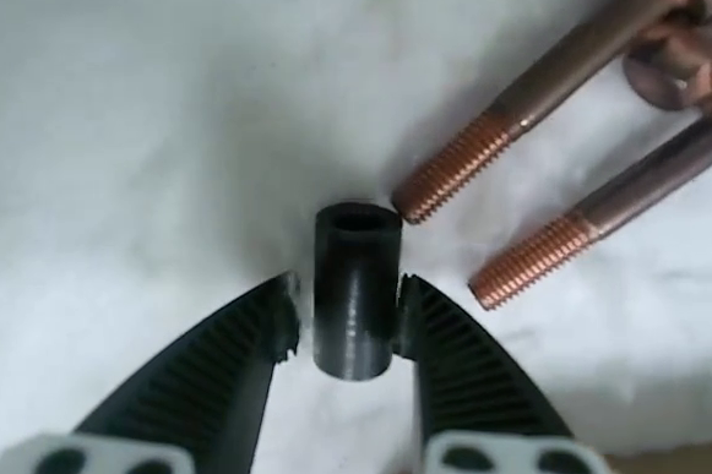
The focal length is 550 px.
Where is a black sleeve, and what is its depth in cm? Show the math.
Location: (357, 274)
Opposite edges: (350, 380), (360, 202)
Size in pixels = sqrt((360 - 350)^2 + (380 - 202)^2) = 178 px
Real size: about 3.8 cm
Depth = focal length * real size / size in pixels = 550 * 3.8 / 178 = 11.7 cm
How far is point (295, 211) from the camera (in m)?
0.12
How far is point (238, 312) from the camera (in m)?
0.11
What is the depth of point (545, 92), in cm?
11.2
